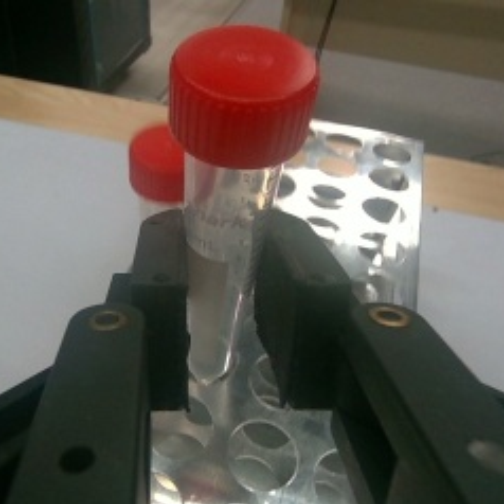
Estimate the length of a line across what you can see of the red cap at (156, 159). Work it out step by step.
Actual size ≈ 2.0 cm
Edge pixels: (156, 126), (156, 200)
Apparent size = 200 - 126 = 74 px
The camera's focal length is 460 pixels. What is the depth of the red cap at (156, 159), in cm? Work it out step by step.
Depth = focal length × actual size / apparent size = 460 × 2.0 / 74 = 12.4 cm
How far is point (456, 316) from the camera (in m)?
0.25
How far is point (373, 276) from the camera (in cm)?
17.0
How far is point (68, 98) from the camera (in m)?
0.44
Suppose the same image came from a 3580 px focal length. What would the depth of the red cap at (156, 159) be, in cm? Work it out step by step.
Depth = focal length × actual size / apparent size = 3580 × 2.0 / 74 = 96.8 cm
